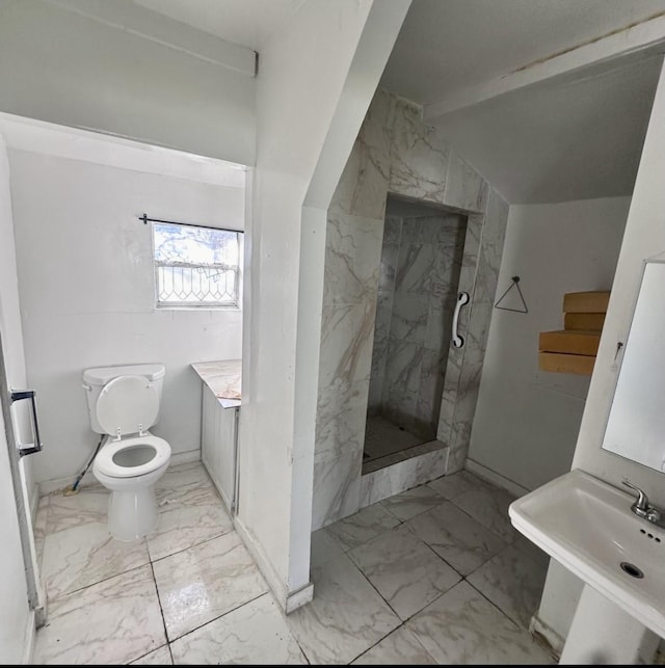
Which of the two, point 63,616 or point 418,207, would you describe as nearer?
point 63,616

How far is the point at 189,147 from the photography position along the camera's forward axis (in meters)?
1.32

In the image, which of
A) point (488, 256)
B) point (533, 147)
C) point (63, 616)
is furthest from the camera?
point (488, 256)

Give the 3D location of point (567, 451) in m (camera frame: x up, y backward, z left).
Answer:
(-0.73, -2.11, -1.47)

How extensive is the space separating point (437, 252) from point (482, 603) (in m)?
2.36

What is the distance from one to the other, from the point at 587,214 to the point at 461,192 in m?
0.72

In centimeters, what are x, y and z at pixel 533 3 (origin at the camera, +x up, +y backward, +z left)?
(111, -114, -68)

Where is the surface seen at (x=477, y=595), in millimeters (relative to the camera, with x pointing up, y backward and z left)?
(-1212, -1565, -671)

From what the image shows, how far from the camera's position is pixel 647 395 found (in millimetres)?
1092

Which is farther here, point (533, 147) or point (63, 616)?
point (533, 147)

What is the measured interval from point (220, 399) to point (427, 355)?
1.85 meters

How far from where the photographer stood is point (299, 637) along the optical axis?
131 cm

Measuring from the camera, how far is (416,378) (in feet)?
10.2

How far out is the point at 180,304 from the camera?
2.45 meters

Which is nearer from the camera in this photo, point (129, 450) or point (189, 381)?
point (129, 450)

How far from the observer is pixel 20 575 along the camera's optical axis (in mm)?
1173

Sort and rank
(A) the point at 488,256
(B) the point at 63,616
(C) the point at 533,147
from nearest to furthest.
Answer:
(B) the point at 63,616, (C) the point at 533,147, (A) the point at 488,256

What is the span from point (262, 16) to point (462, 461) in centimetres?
289

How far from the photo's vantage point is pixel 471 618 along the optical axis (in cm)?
142

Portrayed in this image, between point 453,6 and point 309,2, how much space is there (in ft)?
1.64

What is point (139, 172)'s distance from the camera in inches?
82.7

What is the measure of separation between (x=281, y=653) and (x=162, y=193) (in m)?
2.41

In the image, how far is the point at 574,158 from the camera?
176cm
